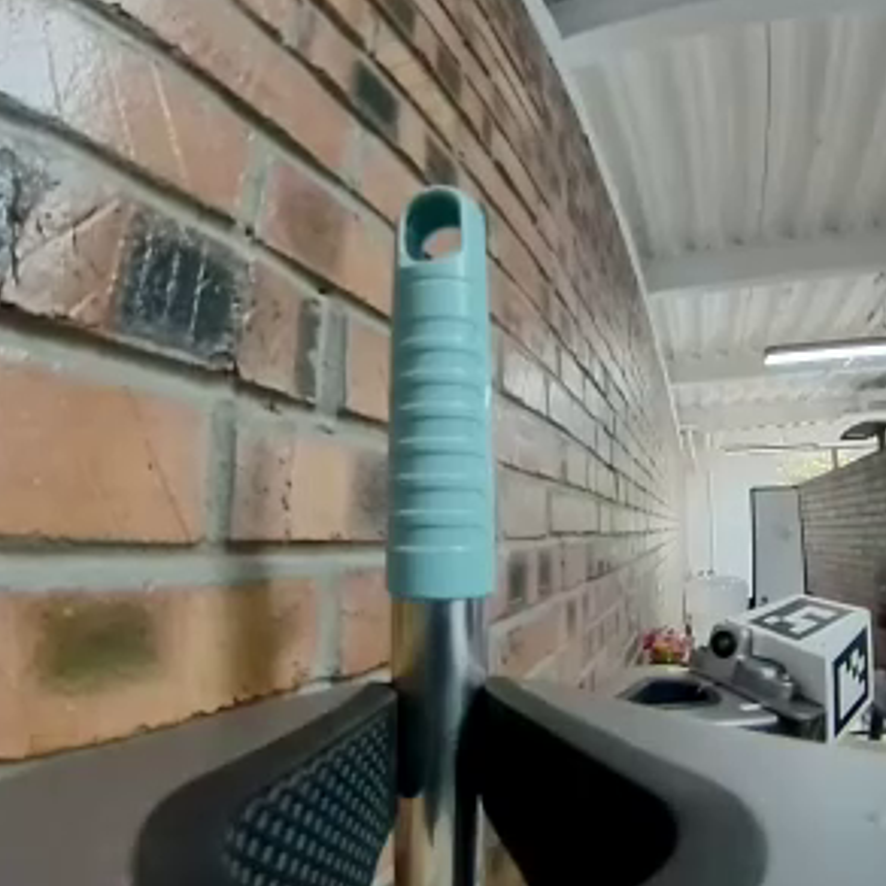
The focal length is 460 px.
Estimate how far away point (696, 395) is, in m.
4.416
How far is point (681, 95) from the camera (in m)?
1.234
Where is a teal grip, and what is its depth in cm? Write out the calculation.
Position in the image: (441, 332)
Endpoints: (392, 394), (490, 394)
Size in pixels = 490 - 392 = 98 px
Physical size ≈ 2.2 cm
Distance from the camera = focal length · physical size / size in pixels = 460 · 2.2 / 98 = 10.3 cm
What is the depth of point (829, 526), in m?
1.360
